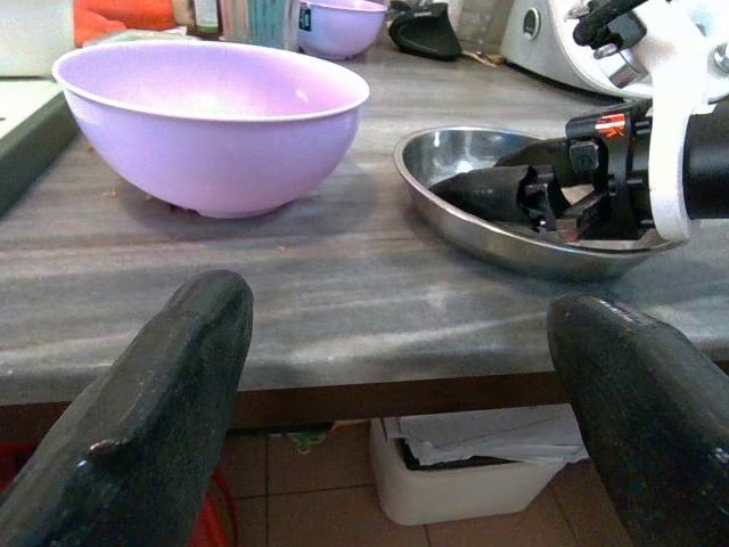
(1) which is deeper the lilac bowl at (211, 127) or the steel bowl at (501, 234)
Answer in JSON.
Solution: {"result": "steel bowl"}
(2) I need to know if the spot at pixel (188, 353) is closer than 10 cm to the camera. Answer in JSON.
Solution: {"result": true}
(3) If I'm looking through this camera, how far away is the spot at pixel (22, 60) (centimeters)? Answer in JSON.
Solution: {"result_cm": 30.3}
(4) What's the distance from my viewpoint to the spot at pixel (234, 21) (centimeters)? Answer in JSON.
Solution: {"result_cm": 40.7}
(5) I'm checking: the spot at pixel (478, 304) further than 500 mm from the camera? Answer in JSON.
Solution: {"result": false}
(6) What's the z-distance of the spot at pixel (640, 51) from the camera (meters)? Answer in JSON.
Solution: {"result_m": 0.182}
